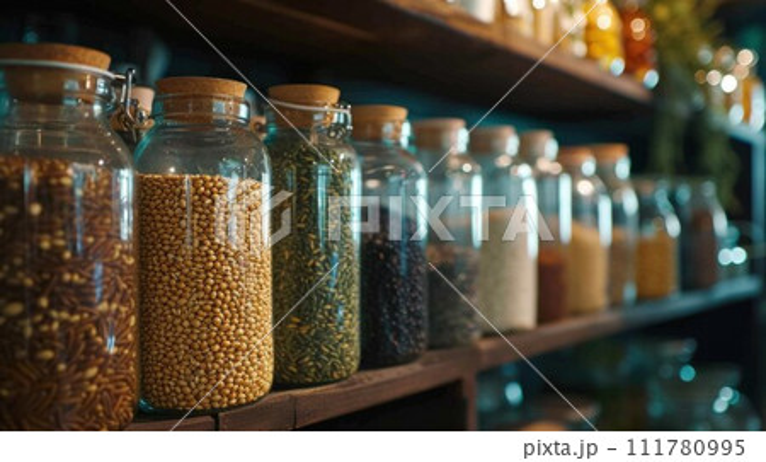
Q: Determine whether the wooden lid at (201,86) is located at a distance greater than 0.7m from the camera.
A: Yes
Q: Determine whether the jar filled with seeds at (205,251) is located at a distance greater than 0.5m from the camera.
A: Yes
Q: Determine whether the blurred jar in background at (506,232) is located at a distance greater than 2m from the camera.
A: No
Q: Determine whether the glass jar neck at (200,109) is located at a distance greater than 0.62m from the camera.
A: Yes
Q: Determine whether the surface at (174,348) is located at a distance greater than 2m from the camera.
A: No
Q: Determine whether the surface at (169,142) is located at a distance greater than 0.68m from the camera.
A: Yes
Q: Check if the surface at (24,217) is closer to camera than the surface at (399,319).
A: Yes
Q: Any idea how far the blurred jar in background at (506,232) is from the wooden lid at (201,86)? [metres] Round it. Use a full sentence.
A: The Euclidean distance from the blurred jar in background at (506,232) to the wooden lid at (201,86) measures 0.46m.
